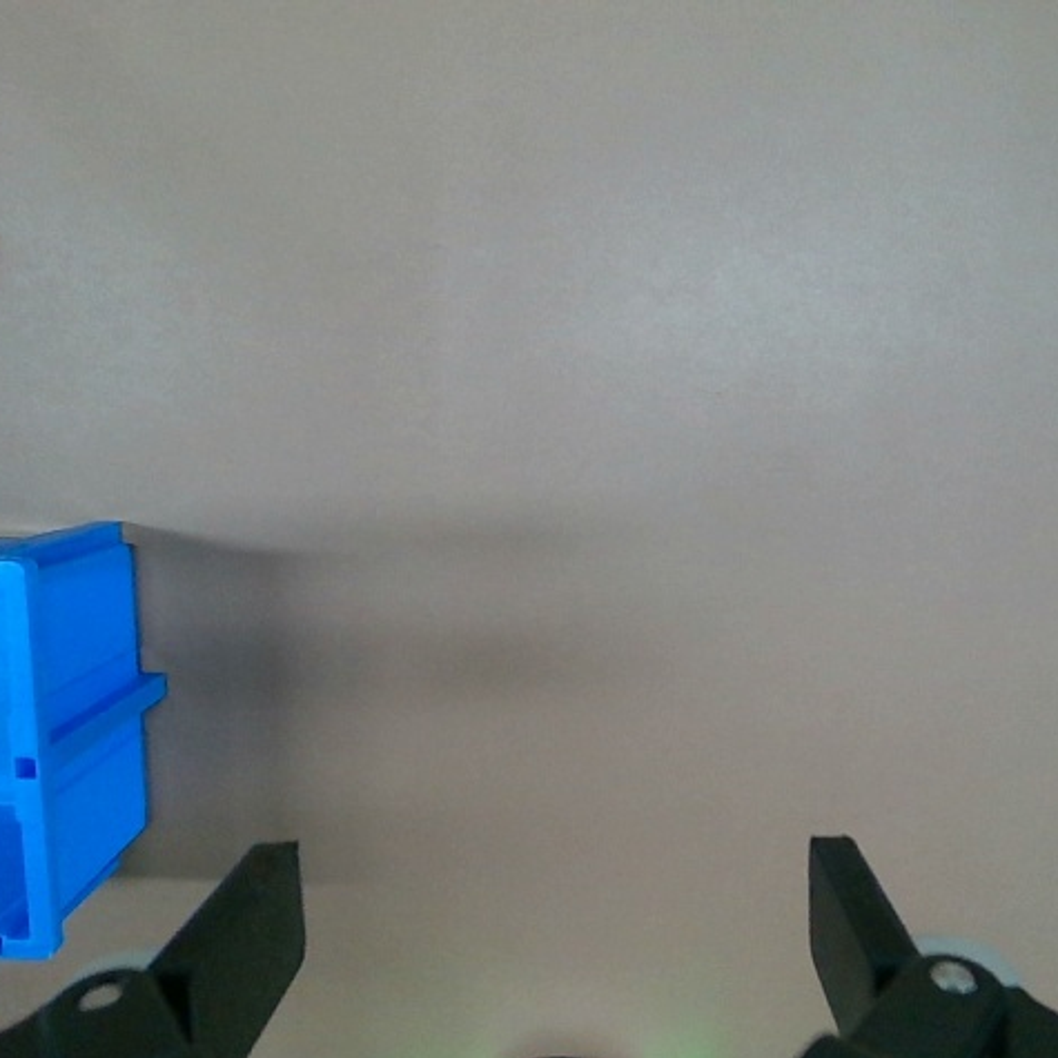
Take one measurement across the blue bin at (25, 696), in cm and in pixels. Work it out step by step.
Real size ≈ 25.1 cm
Edges: (30, 540), (30, 956)
Apparent size = 956 - 540 = 416 px
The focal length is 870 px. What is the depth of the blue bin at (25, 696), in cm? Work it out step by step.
Depth = focal length · real size / apparent size = 870 · 25.1 / 416 = 52.5 cm
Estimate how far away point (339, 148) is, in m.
0.586
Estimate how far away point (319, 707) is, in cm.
65.1
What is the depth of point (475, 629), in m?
0.641
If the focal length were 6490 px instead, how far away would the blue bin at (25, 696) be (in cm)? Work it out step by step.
Depth = focal length · real size / apparent size = 6490 · 25.1 / 416 = 391.6 cm
